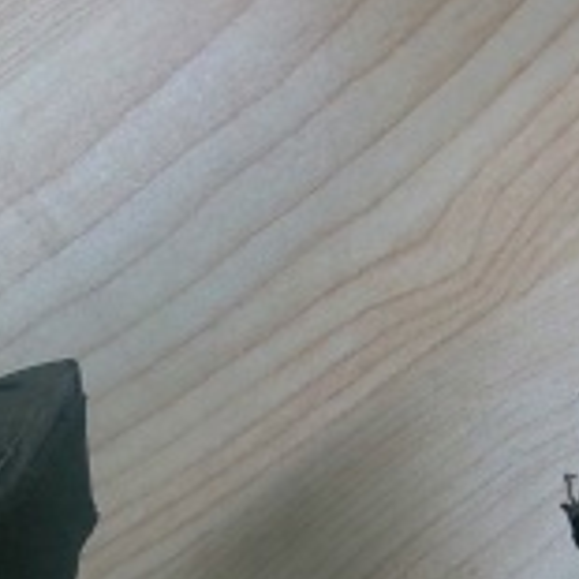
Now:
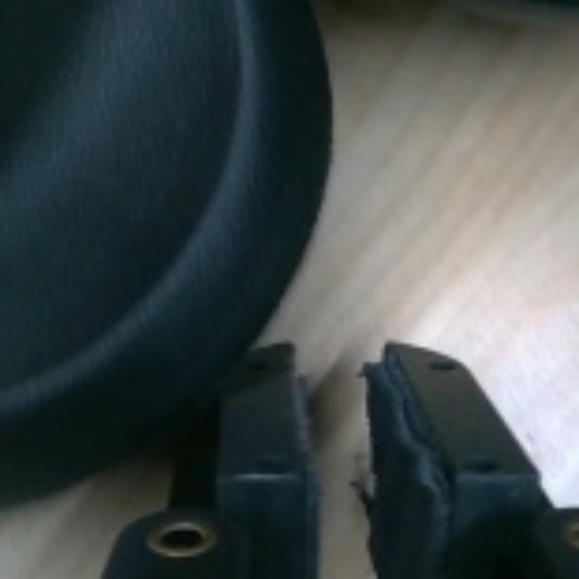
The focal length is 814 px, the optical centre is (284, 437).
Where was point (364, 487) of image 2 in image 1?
on the gripper
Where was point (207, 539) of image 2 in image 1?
on the gripper
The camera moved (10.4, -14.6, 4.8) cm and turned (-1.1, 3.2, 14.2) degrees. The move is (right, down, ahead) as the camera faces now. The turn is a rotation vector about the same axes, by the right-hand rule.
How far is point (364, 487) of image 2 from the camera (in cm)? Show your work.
Same point in image 1: it moves with the camera, so can't triangulate
Depth by eye ≈ 10.1 cm
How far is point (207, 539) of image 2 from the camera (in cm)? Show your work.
Same point in image 1: it moves with the camera, so can't triangulate
Depth by eye ≈ 7.3 cm
